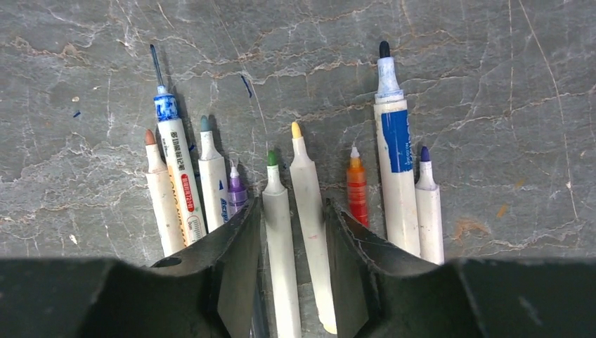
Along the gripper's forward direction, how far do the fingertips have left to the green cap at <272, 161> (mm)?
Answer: 16 mm
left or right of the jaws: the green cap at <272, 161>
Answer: left
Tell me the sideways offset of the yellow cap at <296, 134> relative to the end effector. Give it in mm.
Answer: 2 mm right
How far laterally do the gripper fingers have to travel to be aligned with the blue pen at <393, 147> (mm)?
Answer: 46 mm right
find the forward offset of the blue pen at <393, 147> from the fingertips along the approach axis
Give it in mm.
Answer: 13 mm
